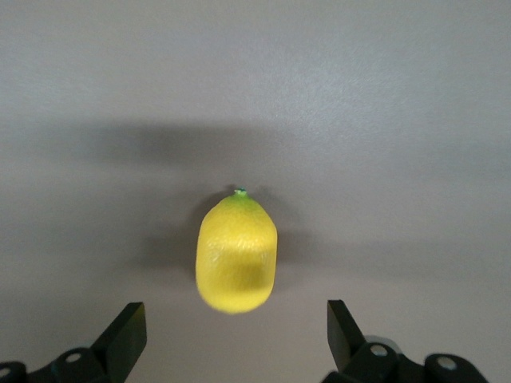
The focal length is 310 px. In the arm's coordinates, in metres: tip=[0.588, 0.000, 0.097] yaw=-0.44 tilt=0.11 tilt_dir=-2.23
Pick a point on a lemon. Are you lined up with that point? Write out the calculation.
Lemon: pixel (236, 243)
Going straight down, the gripper lands at: (242, 267)
Error right in the picture ≈ -0.004 m
Error up in the picture ≈ 0.016 m
Picture right, in the arm's axes = (cos(yaw), sin(yaw)) = (cos(-0.44), sin(-0.44)) = (0.905, -0.426)
Picture up, in the arm's axes = (-sin(yaw), cos(yaw)) = (0.426, 0.905)
Move = error right × picture right + error up × picture up = -0.004 × (0.905, -0.426) + 0.016 × (0.426, 0.905) = (0.003, 0.016) m
Target = tip + move = (0.588, 0.000) + (0.003, 0.016) = (0.591, 0.016) m
Length of the move = √(0.003² + 0.016²) = 0.016 m
Lined up (within 0.02 m)? 0.016 < 0.02, so yes
